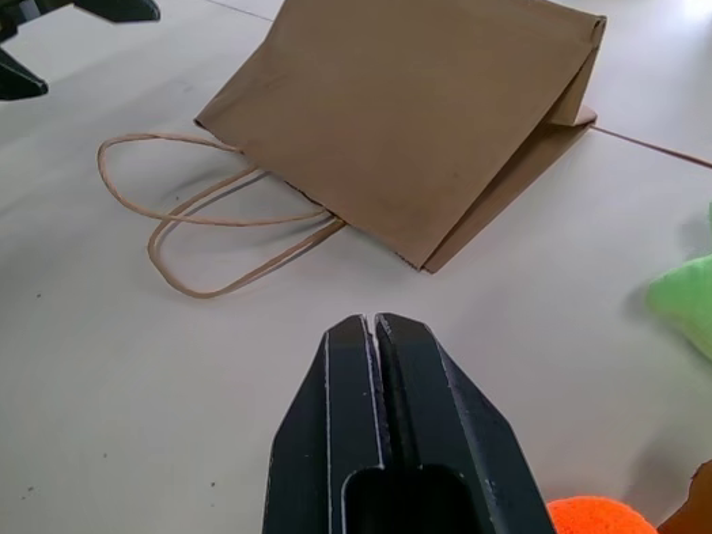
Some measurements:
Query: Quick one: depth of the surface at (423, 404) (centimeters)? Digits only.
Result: 6.8
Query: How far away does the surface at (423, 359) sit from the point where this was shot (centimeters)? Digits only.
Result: 7.6
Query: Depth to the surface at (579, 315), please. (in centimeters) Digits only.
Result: 24.3
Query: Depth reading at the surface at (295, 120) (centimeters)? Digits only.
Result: 32.7
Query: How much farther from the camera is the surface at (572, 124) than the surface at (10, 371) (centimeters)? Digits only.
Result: 4.9
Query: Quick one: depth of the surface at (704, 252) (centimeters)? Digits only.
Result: 26.0
